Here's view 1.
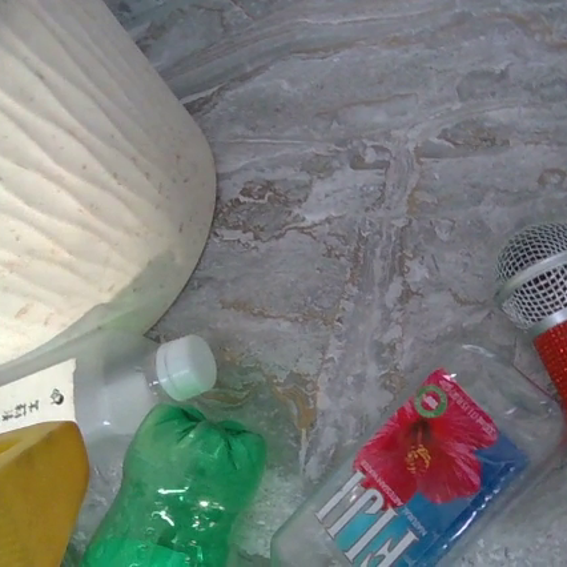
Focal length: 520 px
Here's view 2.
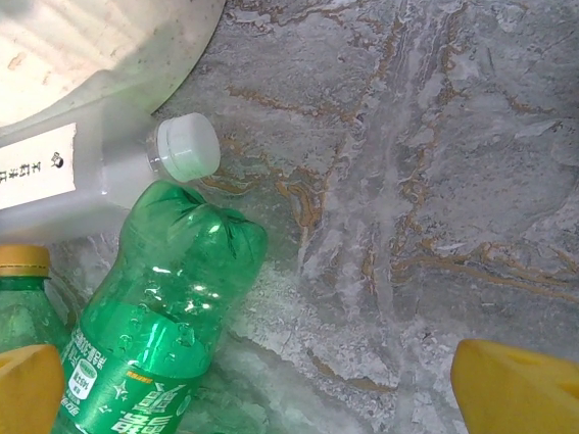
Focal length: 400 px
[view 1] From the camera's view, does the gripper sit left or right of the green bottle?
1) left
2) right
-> 2
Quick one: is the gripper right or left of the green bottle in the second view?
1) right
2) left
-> 1
